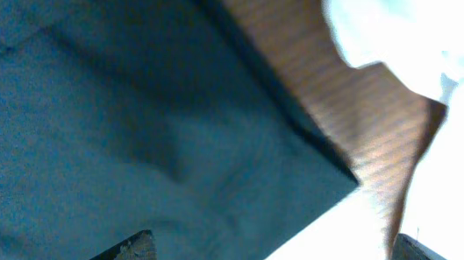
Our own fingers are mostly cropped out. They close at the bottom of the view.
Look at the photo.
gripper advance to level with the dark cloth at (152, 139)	3.3 centimeters
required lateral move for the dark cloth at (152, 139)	left
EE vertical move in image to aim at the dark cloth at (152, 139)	up
